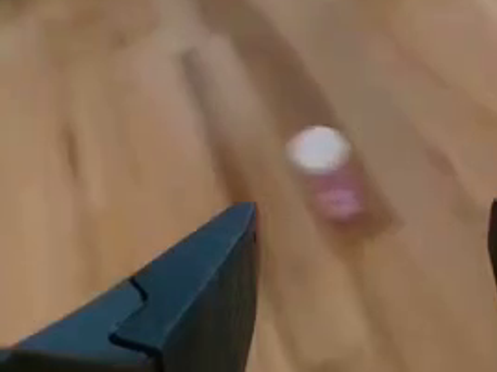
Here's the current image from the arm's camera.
1. The light pink bottle seen at [321, 150]: how wide? Answer in a sentence.
To fit around the light pink bottle seen at [321, 150], the fingers should spread 2.5 centimetres.
2. What distance is the light pink bottle seen at [321, 150] from the camera at? Answer in a sentence.
The light pink bottle seen at [321, 150] lies at roughly 31.4 centimetres from the camera.
